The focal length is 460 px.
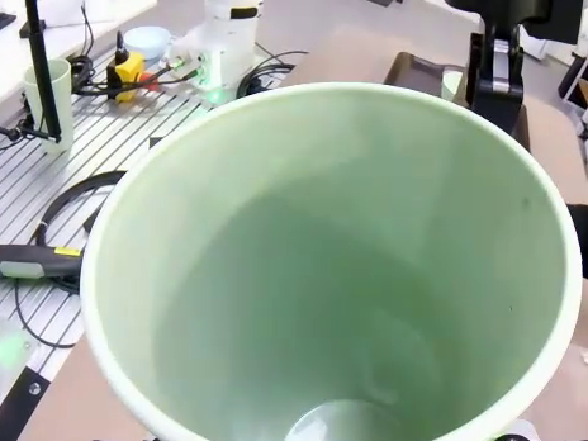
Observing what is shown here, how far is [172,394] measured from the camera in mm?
102

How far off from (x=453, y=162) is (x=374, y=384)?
0.323 ft

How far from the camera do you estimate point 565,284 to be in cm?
6.9

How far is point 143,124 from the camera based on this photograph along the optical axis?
2.806 feet

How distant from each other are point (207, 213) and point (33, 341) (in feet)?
1.807

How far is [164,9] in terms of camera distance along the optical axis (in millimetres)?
2815

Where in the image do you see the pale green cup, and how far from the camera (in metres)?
(331, 274), 0.148 metres

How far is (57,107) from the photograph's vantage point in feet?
2.275

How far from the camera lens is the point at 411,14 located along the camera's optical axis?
353.8 centimetres

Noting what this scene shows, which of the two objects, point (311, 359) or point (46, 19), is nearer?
point (311, 359)

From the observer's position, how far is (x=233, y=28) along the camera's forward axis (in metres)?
0.864

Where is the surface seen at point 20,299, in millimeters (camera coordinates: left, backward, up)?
(392, -572, -106)

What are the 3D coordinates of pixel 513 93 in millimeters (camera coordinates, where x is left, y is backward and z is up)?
(-117, -223, 71)

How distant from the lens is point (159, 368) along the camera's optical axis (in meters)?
0.101

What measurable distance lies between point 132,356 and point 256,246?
5.7 cm

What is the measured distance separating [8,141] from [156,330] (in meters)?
0.867

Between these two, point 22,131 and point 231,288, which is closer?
point 231,288

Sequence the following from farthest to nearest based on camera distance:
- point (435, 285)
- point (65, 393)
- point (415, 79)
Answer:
1. point (415, 79)
2. point (65, 393)
3. point (435, 285)
